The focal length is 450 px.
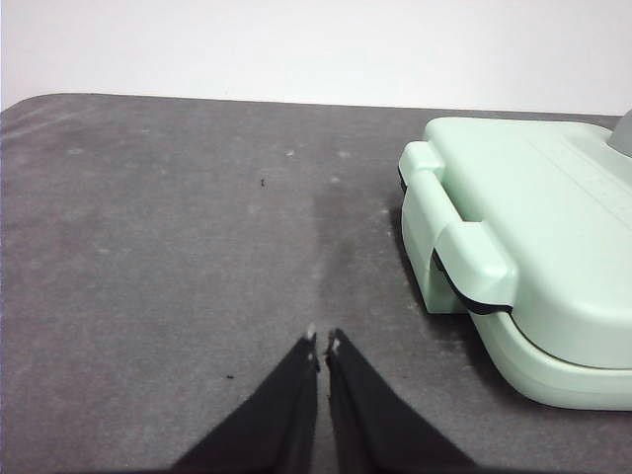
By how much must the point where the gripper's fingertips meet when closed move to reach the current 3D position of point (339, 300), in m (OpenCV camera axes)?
(0.010, 0.015, 0.191)

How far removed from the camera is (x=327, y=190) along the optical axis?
455mm

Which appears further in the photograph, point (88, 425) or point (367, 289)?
point (367, 289)

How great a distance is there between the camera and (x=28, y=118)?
22.45 inches

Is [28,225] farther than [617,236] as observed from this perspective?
Yes

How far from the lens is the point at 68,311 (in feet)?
0.951

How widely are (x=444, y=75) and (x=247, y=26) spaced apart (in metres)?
0.302

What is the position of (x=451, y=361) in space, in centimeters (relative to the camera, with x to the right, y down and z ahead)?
(7.8, 7.6, 27.3)

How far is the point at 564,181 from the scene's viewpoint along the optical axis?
0.944ft

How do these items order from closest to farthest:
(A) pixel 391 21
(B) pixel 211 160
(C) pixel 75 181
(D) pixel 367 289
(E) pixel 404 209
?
1. (D) pixel 367 289
2. (E) pixel 404 209
3. (C) pixel 75 181
4. (B) pixel 211 160
5. (A) pixel 391 21

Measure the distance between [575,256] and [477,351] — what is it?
9.2 centimetres

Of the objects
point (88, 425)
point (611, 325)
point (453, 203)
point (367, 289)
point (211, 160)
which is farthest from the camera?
point (211, 160)

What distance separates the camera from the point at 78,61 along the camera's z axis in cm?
64.2

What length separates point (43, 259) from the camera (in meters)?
0.334

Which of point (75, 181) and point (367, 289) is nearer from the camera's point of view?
point (367, 289)

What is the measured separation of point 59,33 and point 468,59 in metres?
0.586

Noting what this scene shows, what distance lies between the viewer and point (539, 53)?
681 mm

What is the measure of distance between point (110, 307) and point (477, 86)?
625mm

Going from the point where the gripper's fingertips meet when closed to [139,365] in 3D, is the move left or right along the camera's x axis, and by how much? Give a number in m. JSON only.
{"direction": "left", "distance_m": 0.106}

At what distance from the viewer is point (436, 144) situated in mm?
354

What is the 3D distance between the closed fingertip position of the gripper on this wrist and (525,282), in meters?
0.132

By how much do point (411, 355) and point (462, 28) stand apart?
555 millimetres

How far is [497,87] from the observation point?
0.705m

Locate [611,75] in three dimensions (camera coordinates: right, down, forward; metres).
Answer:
(0.453, -0.255, 0.707)

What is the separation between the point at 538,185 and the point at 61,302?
12.45 inches

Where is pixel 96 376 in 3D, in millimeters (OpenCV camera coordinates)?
(-126, 77, 250)

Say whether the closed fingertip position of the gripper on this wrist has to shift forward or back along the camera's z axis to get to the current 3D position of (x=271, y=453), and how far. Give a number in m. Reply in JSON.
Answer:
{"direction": "back", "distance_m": 0.054}
